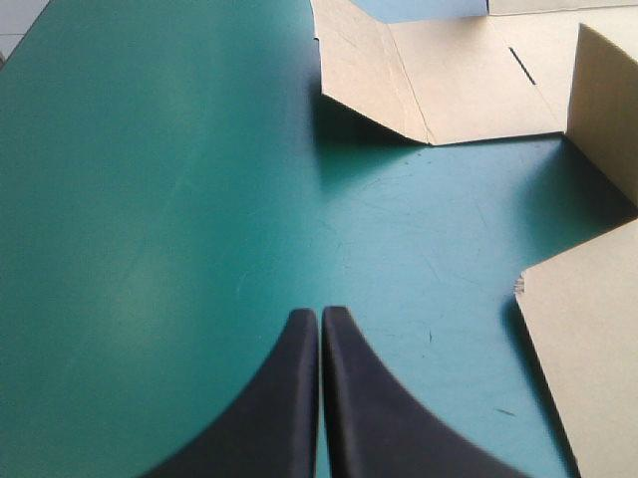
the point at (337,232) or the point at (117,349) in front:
The point at (117,349).
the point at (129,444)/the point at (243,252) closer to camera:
The point at (129,444).
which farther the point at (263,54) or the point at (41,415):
The point at (263,54).
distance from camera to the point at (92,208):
32.8 centimetres.
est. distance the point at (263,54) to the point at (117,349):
28.3 centimetres.
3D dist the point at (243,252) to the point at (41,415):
13.1 centimetres.
